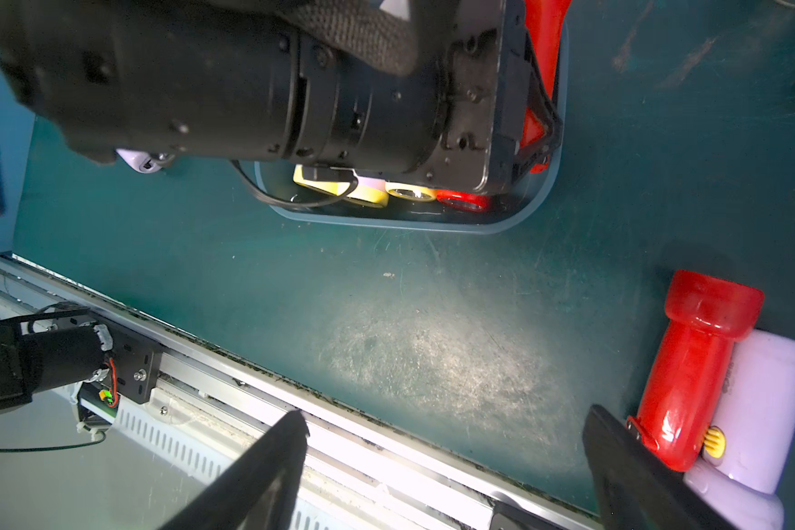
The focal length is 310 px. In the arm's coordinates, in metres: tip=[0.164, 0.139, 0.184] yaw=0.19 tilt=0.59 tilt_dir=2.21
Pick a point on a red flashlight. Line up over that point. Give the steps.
Red flashlight: at (712, 309)
Spot straight below the gripper: (493, 335)
Offset right in the image ≈ 0.140 m
Offset up in the image ≈ 0.028 m
Image right, in the arm's axes = (cos(yaw), sin(yaw)) = (cos(0.19), sin(0.19)) = (0.982, 0.189)
Image up, in the arm's axes = (-sin(yaw), cos(yaw)) = (-0.189, 0.982)
Move = offset right × image right + offset up × image up = 0.140 × (0.982, 0.189) + 0.028 × (-0.189, 0.982) = (0.132, 0.054) m
Target = tip + move = (0.164, 0.139) + (0.132, 0.054) = (0.296, 0.193) m
Distance to move = √(0.132² + 0.054²) = 0.143 m
Lined up before the move (within 0.02 m)? 0.143 ≥ 0.02, so no
